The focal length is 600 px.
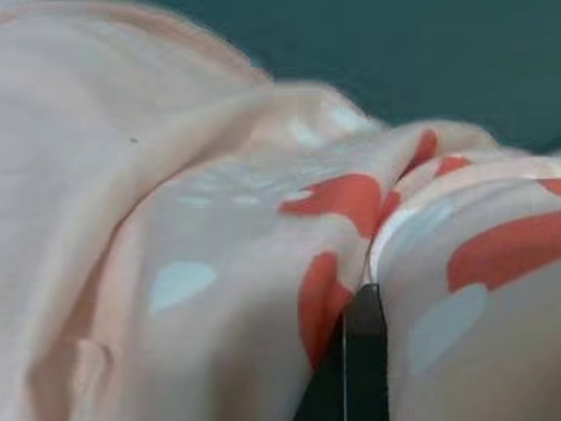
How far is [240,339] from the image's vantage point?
0.079 metres

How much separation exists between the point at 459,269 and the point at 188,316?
38mm

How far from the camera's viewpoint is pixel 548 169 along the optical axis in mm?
103

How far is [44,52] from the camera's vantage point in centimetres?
17.1

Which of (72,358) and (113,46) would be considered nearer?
(72,358)

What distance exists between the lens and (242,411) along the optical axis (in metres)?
0.074

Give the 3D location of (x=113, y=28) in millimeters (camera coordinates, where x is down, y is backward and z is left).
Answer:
(-57, -195, 52)

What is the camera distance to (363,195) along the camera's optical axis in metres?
0.112

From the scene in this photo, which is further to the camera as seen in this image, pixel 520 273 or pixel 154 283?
pixel 154 283

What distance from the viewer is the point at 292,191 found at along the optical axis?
11.7 cm

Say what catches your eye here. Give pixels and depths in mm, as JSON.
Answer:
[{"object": "printed cloth", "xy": [520, 247], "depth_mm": 69}]

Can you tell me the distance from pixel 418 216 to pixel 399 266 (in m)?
0.014

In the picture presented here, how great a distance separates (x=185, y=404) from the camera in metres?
0.075

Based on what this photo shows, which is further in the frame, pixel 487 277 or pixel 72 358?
pixel 72 358

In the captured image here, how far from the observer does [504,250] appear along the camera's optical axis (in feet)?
0.231

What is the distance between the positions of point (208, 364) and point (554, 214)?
4.8 cm

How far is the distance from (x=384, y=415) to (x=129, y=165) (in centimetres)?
8.0

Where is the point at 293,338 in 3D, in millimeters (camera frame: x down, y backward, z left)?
(17, -80, -2)
